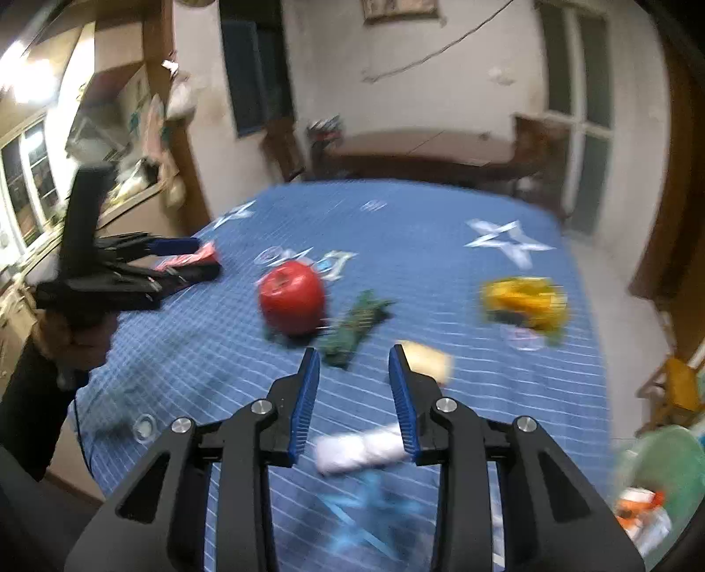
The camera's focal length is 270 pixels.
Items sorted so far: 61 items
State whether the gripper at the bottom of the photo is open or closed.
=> Open
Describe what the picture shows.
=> An open black gripper with blue-lined fingers reaches over a blue, star-patterned tablecloth holding a round red object, a yellow wrapper and other small items, while a hand holds another gripper on the left and a dark wooden table stands in the background.
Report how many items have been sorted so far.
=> So far, 61 items have been sorted.
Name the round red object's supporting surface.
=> The table with the blue cloth
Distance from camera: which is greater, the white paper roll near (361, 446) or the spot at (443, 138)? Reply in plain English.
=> The more distant is the spot at (443, 138).
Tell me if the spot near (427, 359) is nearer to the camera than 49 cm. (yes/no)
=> yes
